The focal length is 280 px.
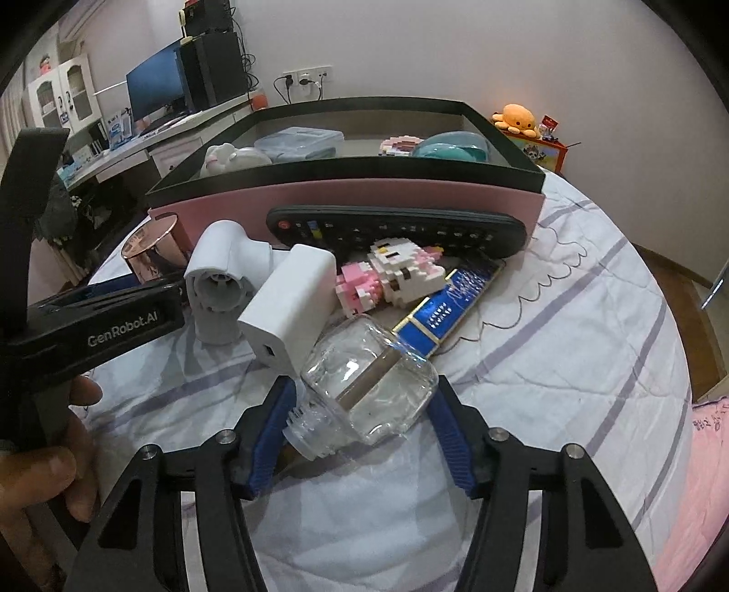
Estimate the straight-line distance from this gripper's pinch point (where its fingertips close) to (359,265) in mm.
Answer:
60

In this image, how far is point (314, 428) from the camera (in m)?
0.092

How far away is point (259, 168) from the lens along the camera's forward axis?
142mm

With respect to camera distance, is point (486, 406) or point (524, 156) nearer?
point (486, 406)

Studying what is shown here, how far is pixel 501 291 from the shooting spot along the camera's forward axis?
147 mm

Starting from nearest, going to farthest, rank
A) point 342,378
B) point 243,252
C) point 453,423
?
point 453,423
point 342,378
point 243,252

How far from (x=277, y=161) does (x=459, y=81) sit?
1.187 meters

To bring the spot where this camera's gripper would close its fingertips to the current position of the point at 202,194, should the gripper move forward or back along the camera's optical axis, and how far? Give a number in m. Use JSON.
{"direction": "forward", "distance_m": 0.026}

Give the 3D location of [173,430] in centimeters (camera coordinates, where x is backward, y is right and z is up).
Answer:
(-10.6, -9.0, -5.7)

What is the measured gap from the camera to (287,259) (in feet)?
0.404

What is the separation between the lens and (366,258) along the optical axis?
0.500 ft

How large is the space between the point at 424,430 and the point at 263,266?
0.337 feet

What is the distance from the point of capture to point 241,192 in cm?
15.2

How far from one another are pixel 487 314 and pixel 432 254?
43 mm

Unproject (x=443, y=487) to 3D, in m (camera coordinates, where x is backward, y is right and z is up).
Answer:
(-0.089, 0.032, -0.067)

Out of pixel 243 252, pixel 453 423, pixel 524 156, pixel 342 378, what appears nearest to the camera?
pixel 453 423

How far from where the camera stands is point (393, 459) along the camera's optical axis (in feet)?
0.323

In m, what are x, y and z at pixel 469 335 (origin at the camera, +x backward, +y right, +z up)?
(-0.131, 0.054, -0.012)

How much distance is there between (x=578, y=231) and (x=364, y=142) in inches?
9.94

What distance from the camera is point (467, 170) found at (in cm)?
13.2

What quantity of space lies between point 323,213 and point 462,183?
0.078 metres

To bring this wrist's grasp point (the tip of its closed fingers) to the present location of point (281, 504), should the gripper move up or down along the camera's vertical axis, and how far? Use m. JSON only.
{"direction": "down", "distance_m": 0.038}

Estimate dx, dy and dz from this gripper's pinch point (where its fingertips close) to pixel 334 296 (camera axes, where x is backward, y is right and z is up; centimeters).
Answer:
(-0.5, -1.3, 4.4)

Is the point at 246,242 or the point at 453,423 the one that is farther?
the point at 246,242

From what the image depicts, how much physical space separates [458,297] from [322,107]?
31.4cm

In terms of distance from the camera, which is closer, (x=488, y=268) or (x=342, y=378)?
(x=342, y=378)

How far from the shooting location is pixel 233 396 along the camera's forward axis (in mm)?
118
